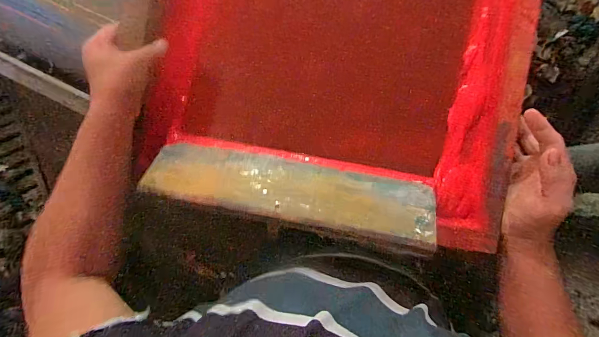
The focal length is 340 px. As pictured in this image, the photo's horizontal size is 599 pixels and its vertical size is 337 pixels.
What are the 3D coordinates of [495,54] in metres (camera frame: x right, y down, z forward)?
(0.255, -0.149, 0.443)

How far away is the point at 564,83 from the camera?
4.518ft

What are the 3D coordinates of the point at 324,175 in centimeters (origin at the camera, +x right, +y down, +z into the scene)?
(3.4, 1.0, 46.1)

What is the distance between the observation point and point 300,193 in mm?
443

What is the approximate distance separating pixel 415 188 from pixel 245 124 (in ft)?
0.934

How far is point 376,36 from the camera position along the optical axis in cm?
53.5

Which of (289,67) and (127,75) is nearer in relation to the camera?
(127,75)

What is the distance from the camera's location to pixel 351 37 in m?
0.548

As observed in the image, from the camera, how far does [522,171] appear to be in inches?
17.68

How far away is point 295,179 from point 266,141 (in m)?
0.137

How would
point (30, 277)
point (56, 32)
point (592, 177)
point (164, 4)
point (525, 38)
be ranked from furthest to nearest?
point (592, 177), point (56, 32), point (164, 4), point (525, 38), point (30, 277)

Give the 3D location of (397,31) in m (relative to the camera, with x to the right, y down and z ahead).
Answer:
(0.150, -0.210, 0.520)

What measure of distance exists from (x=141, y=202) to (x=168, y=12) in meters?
0.274

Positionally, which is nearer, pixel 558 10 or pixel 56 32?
pixel 56 32

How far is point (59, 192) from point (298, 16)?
0.421 metres

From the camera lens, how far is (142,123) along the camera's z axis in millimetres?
485

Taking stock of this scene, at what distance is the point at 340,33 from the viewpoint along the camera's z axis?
0.549m

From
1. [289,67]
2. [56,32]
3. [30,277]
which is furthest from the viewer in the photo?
[56,32]

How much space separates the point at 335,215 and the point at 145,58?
340 millimetres

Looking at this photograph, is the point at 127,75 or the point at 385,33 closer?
the point at 127,75

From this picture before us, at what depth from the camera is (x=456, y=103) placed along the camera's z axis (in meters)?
0.468

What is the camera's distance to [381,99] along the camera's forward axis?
1.794 ft

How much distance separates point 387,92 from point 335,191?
0.658ft
